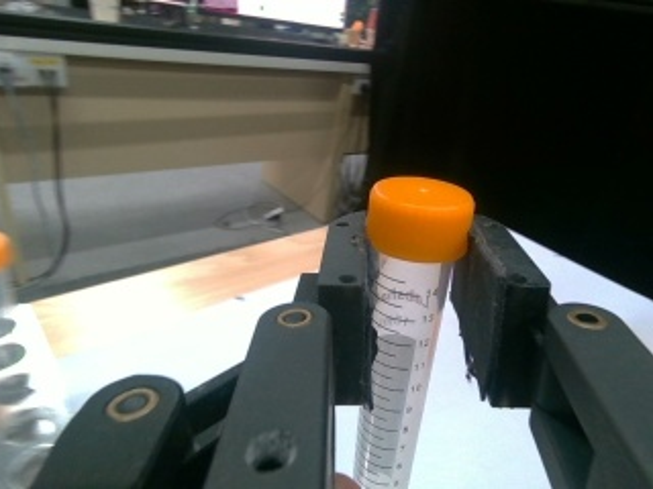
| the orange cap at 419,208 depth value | 0.089m. |
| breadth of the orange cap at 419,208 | 0.022m. |
